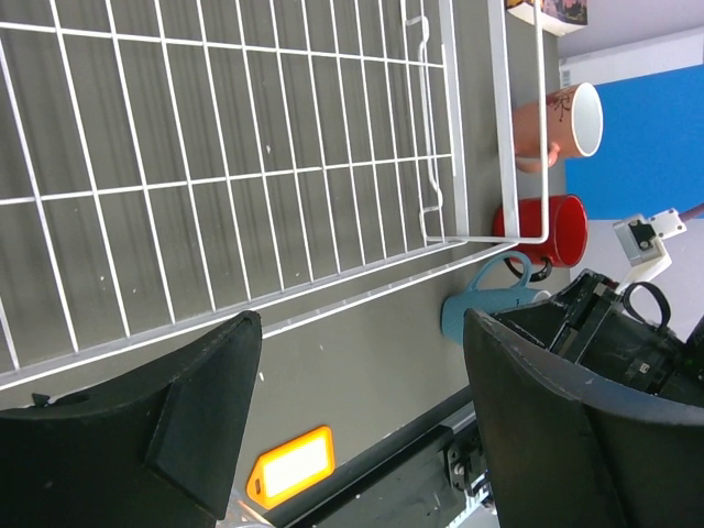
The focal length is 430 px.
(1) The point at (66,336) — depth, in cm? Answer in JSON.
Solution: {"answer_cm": 26.6}
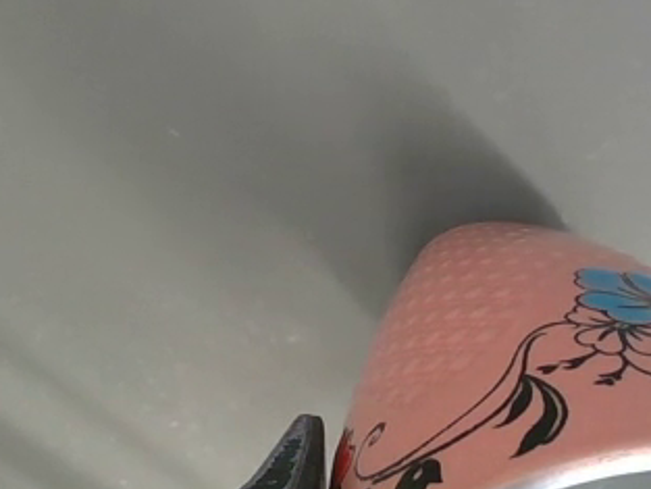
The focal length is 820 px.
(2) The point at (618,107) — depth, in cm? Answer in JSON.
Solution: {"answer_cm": 18.2}
